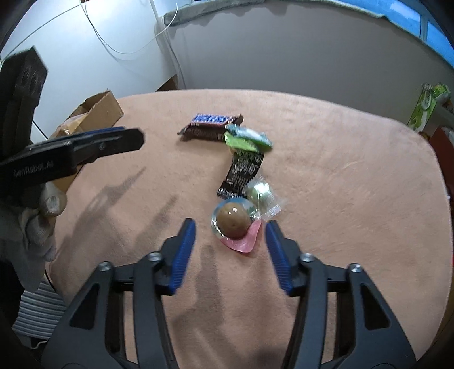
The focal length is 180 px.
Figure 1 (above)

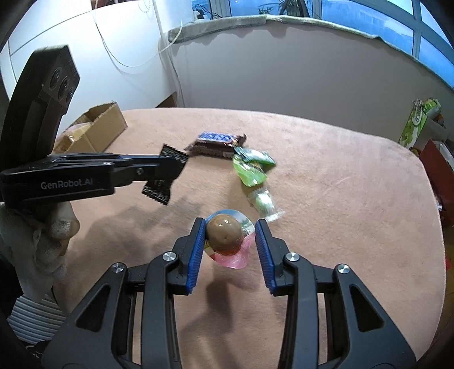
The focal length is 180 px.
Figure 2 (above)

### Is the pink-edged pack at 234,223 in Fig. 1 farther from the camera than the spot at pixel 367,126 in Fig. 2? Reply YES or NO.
NO

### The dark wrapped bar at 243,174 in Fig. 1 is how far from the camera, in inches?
6.1 inches

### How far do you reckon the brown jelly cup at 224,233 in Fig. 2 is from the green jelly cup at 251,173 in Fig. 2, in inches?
3.1 inches

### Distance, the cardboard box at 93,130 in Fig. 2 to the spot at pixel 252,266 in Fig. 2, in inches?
13.0 inches

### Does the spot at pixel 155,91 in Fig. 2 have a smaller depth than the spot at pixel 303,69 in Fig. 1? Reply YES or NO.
NO

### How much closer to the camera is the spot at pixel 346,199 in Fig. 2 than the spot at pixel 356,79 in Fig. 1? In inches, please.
10.5 inches

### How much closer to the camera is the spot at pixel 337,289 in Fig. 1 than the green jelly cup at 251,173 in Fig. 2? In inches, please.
4.5 inches

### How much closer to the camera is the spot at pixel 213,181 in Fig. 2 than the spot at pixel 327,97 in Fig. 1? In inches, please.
14.0 inches

